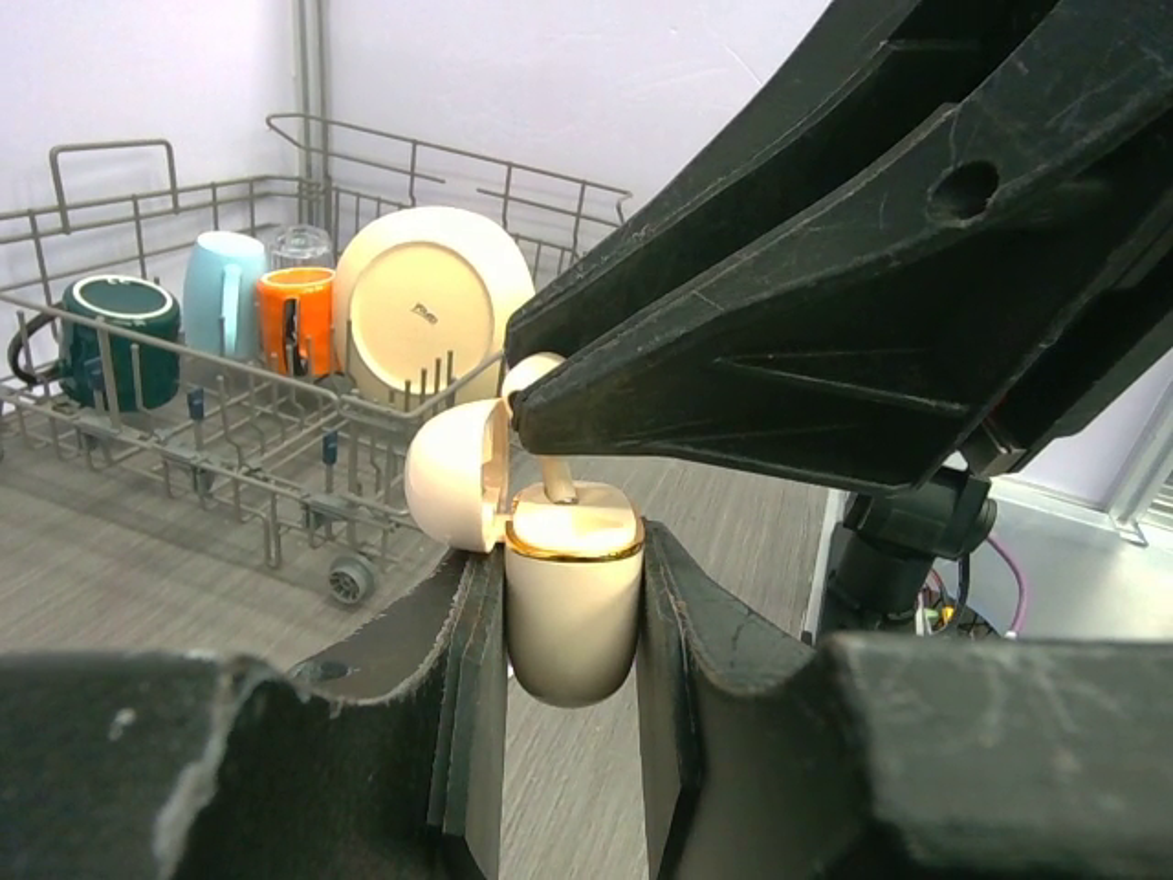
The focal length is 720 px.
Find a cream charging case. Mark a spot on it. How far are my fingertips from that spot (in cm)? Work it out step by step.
Where the fingertips would meet: at (571, 532), depth ≈ 14.9 cm
Cream charging case: at (572, 554), depth ≈ 10.4 cm
Forward = object depth − fingertip depth = 10.4 − 14.9 = -4.5 cm
Right of the fingertips ≈ 0.1 cm
Down from the fingertips ≈ -0.2 cm
Total distance = √(forward² + right² + down²) = √((-4.5)² + 0.1² + (-0.2)²) = 4.5 cm
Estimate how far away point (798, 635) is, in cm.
53.0
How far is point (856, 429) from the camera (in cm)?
13.3
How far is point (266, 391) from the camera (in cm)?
67.8
